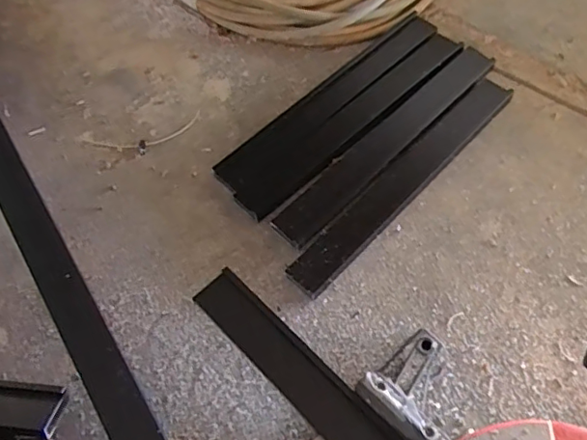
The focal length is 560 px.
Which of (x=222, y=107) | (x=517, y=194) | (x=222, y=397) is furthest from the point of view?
(x=222, y=107)

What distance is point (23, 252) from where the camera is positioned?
65.3 cm

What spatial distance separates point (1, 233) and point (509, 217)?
0.607 m

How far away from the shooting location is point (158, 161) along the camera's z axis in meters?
0.723

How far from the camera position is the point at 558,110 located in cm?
72.8

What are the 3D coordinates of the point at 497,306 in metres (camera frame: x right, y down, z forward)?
(0.222, 0.094, 0.607)

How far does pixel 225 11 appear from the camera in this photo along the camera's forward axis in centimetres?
80.8

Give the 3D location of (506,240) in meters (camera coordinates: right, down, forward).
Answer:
(0.246, 0.024, 0.645)

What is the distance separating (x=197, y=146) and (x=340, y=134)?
0.188m

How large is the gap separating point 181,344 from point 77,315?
111 millimetres

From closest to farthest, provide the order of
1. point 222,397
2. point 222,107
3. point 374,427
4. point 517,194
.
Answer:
point 374,427 → point 222,397 → point 517,194 → point 222,107

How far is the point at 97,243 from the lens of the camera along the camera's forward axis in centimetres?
66.8

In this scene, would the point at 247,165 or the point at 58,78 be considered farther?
the point at 58,78

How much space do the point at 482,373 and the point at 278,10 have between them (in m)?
0.549

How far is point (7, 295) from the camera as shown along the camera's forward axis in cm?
63.8

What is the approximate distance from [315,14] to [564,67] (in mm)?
346

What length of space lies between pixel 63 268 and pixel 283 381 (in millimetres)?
280

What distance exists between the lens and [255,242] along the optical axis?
2.153 feet

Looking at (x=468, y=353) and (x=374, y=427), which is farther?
(x=468, y=353)

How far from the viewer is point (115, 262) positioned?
2.138 ft

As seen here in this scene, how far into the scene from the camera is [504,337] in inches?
23.19

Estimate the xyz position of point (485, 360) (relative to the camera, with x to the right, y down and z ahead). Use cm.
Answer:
(19.9, 14.6, 58.0)
